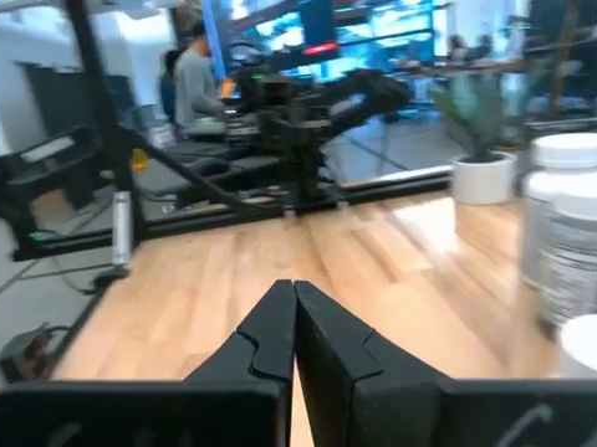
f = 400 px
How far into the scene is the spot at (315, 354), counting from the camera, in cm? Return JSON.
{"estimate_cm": 8.0}
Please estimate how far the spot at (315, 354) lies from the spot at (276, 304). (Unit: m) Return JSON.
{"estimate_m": 0.014}
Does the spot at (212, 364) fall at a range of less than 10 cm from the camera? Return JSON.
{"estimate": true}
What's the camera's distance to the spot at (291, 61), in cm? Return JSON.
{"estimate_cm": 123.0}
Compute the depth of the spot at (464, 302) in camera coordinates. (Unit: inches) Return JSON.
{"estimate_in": 18.1}
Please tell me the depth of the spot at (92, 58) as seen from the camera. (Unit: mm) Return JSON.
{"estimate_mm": 682}
